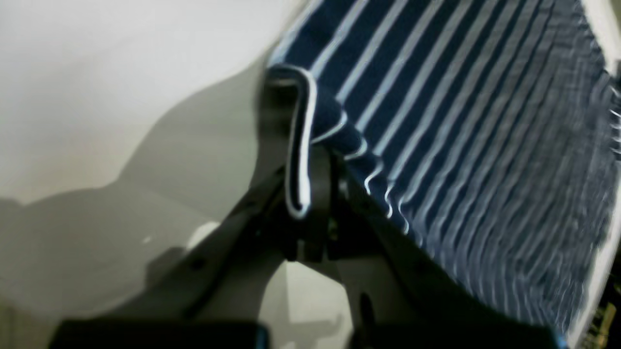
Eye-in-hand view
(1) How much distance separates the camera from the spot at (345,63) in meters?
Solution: 0.179 m
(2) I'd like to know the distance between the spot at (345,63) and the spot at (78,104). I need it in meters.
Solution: 0.151 m
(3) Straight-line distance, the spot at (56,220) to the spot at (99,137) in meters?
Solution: 0.045 m
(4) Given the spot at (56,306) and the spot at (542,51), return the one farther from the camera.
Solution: the spot at (542,51)
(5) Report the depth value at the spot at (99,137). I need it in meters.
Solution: 0.132 m
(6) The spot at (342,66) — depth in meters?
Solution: 0.178 m
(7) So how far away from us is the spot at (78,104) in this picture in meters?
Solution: 0.127 m
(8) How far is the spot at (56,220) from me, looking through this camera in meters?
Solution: 0.125 m
